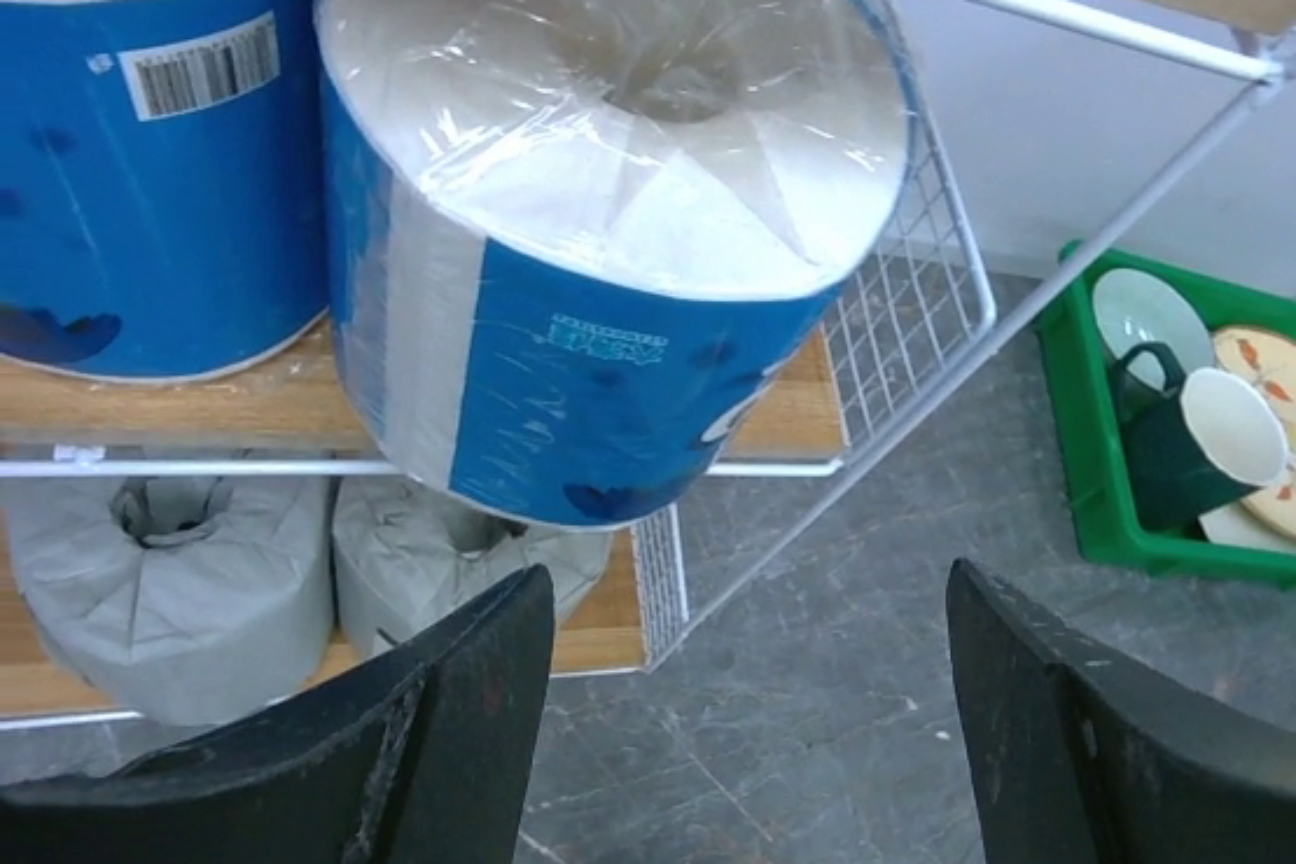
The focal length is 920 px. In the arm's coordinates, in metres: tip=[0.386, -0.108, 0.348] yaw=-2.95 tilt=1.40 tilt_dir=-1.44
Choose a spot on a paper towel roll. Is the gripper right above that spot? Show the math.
Paper towel roll: at (416, 552)
Spot straight below the gripper: (507, 846)
Gap right in the image: about -0.059 m
Gap up in the image: about 0.084 m
Image right, in the arm's axes = (cos(yaw), sin(yaw)) = (cos(-2.95), sin(-2.95)) = (-0.982, -0.190)
Image up, in the arm's axes = (-sin(yaw), cos(yaw)) = (0.190, -0.982)
Move = gap right * image right + gap up * image up = -0.059 * (-0.982, -0.190) + 0.084 * (0.190, -0.982) = (0.074, -0.071) m
Goal = tip + move = (0.386, -0.108) + (0.074, -0.071) = (0.460, -0.179) m
Distance to move = sqrt(0.074^2 + (-0.071)^2) = 0.103 m
Lined up (within 0.02 m)? 0.103 >= 0.02, so no
